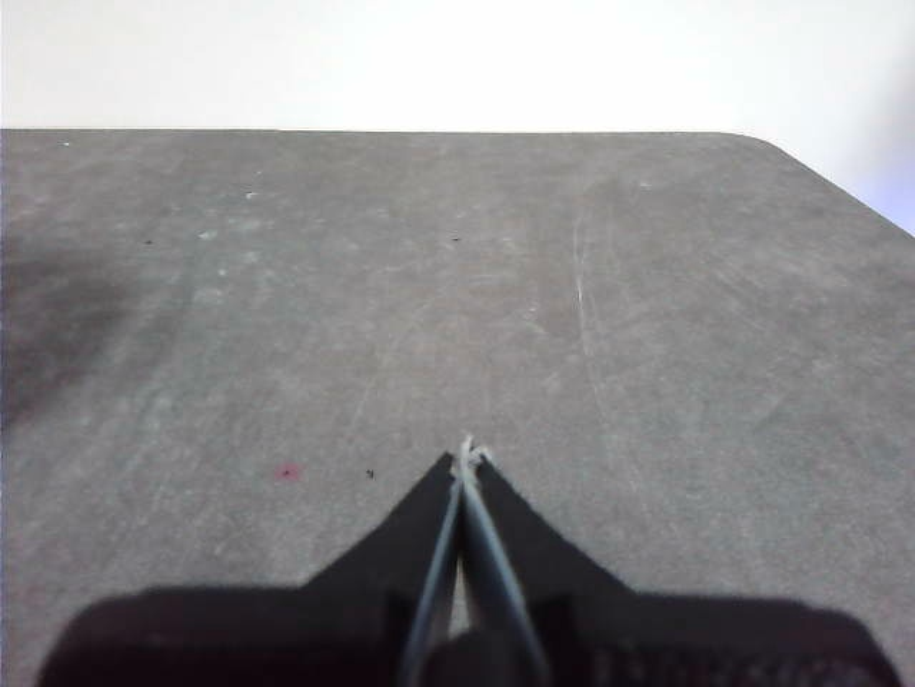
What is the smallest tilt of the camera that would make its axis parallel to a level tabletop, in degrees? 34
